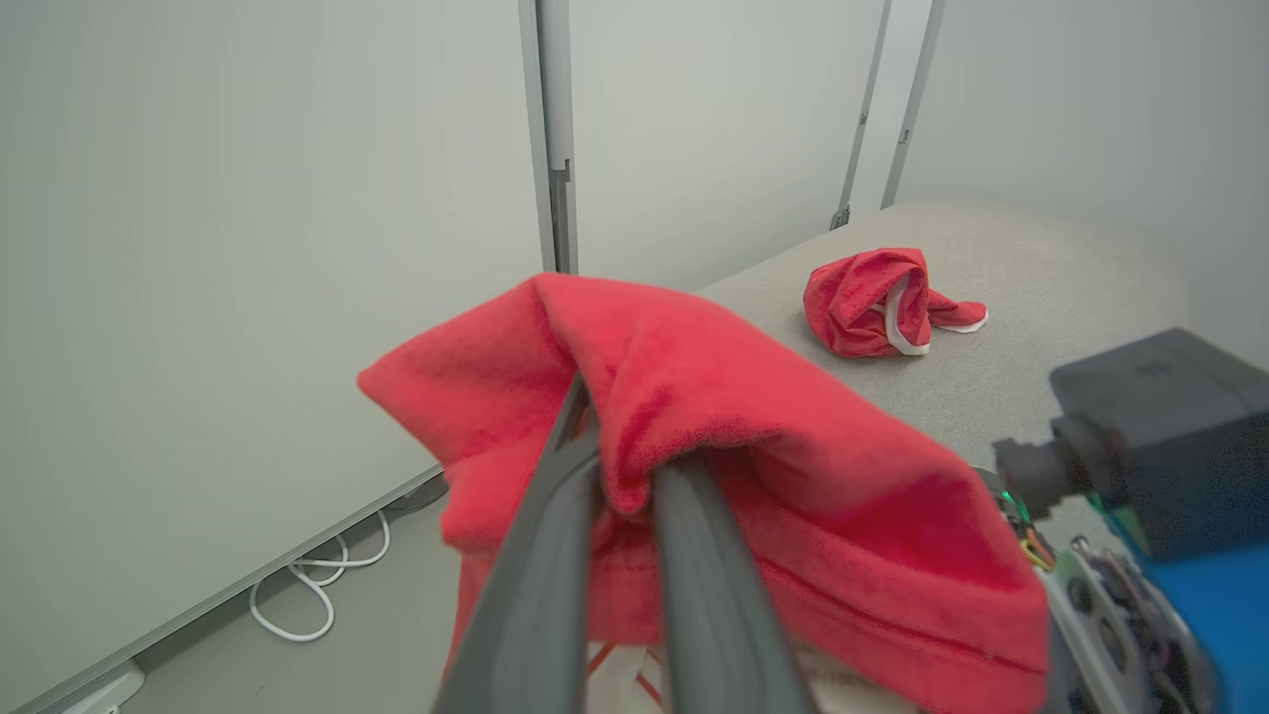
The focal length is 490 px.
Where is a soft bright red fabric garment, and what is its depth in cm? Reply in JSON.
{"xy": [874, 305], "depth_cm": 48.3}
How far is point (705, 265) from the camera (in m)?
1.117
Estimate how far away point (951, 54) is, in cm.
115.5
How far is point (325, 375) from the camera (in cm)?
59.3
